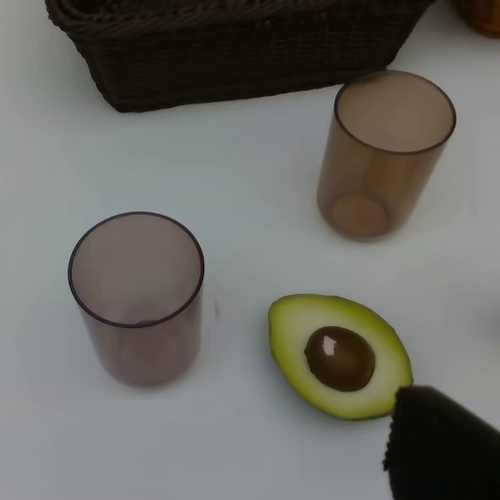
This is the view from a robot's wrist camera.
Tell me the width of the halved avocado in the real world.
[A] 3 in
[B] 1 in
[A]

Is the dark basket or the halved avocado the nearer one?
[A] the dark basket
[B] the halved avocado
[B]

